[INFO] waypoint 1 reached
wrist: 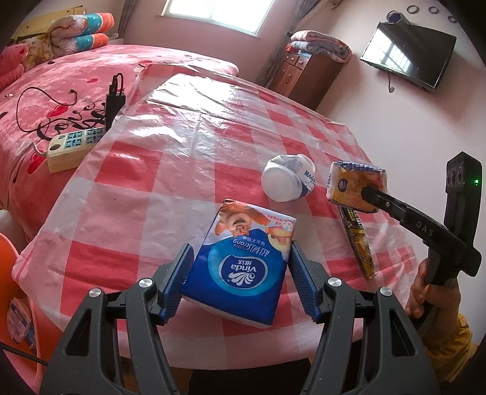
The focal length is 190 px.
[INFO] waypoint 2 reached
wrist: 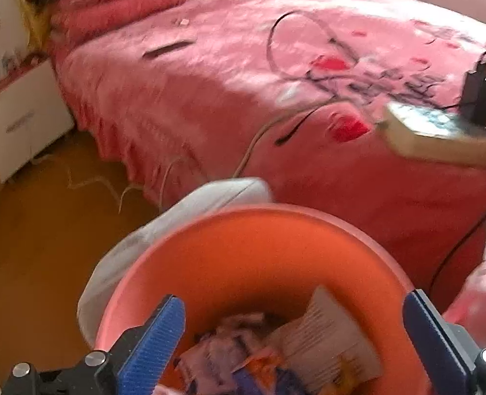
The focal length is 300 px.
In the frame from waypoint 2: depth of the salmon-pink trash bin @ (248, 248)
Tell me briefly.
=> Close to 0.230 m.
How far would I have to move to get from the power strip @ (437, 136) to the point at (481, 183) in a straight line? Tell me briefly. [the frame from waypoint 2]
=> approx 0.072 m
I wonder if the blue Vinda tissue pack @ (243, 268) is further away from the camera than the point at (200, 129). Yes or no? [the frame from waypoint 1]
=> No
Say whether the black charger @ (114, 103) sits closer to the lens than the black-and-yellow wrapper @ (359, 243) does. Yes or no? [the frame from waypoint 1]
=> No
